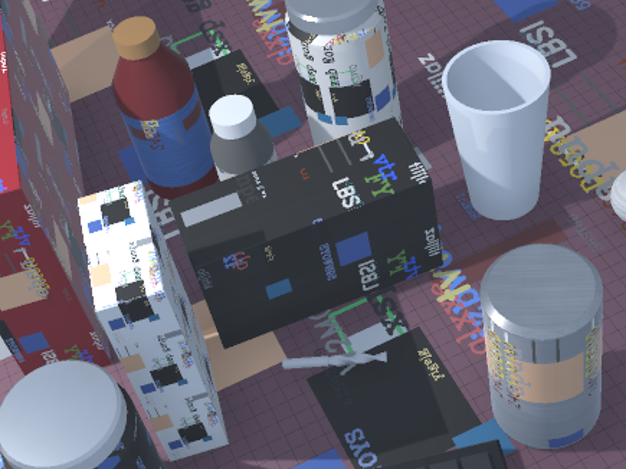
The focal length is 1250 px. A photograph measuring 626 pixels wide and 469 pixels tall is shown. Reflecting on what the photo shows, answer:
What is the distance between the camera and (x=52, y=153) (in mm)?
859

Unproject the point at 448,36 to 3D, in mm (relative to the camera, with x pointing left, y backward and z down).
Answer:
(-109, -1004, -159)

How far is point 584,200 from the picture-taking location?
871 millimetres

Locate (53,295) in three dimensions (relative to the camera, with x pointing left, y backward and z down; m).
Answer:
(0.163, -0.782, 0.039)

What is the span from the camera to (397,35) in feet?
3.331

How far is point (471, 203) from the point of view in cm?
88.6

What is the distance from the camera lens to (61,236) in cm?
79.5

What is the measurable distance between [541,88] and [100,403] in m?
0.337

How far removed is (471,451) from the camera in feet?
2.436

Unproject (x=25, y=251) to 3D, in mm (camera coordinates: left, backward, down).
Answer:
(173, -748, 10)

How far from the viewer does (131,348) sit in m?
0.697

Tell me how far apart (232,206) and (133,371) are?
141 millimetres

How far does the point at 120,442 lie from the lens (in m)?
0.677

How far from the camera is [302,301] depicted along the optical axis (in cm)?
83.0
